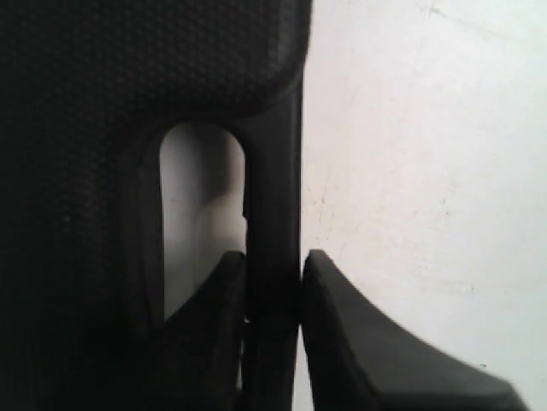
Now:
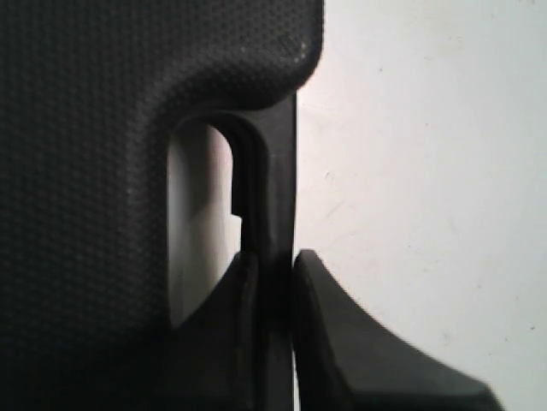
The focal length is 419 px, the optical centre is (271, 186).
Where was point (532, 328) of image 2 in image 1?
out of view
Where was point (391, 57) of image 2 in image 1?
out of view
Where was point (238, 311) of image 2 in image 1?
on the gripper
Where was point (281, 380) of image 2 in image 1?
moved
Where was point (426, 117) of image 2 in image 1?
out of view
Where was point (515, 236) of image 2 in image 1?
out of view
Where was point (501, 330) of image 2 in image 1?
out of view
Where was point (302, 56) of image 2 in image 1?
moved
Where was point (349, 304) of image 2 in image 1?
on the gripper
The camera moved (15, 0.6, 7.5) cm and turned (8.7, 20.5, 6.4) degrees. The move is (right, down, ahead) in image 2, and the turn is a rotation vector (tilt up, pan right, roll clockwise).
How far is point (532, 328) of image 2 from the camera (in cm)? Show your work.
In image 1: out of view, so can't triangulate
Estimated depth ≈ 23.2 cm
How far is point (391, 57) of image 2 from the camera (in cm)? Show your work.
In image 1: out of view, so can't triangulate
Estimated depth ≈ 17.4 cm
